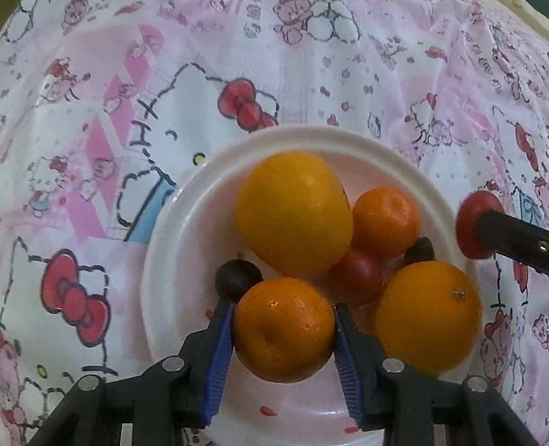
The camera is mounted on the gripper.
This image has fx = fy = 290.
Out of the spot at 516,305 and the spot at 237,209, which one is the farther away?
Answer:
spot at 516,305
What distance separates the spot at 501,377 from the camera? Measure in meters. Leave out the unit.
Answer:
0.146
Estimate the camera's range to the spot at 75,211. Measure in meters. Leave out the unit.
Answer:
0.129
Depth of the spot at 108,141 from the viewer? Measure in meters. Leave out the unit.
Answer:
0.147
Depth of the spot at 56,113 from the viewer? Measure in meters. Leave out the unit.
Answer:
0.140
